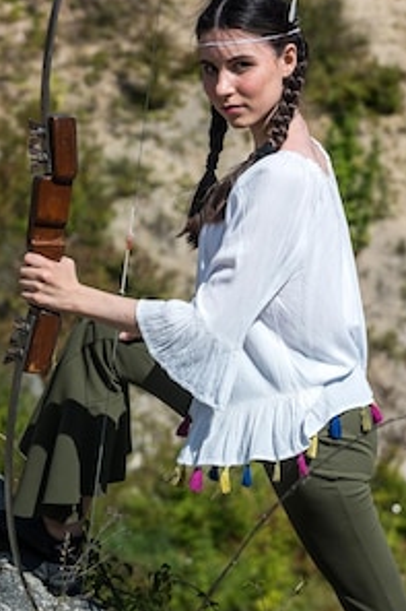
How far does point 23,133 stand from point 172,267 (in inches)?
64.4

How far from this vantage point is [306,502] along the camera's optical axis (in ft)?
11.3

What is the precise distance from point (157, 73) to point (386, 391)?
337 cm

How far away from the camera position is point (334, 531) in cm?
343

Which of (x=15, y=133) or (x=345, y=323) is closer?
(x=345, y=323)

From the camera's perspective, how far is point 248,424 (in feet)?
11.2

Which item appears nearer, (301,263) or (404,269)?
(301,263)

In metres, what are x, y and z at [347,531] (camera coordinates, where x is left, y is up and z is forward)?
(-0.36, -0.56, 3.42)

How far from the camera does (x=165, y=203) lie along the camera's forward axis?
10696mm

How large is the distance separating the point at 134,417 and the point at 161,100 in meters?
3.13

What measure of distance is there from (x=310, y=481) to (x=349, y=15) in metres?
9.07

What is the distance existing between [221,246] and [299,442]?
51cm

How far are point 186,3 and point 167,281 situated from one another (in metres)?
3.10

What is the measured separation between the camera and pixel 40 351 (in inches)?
137

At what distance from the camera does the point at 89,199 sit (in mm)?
10387

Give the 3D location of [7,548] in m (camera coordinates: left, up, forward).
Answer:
(0.57, -0.71, 4.05)

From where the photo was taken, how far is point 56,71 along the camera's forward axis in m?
11.4

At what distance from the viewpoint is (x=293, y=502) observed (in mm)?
3475

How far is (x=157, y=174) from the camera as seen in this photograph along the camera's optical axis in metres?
10.8

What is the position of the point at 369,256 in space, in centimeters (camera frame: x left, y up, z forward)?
(-129, 37, 1078)
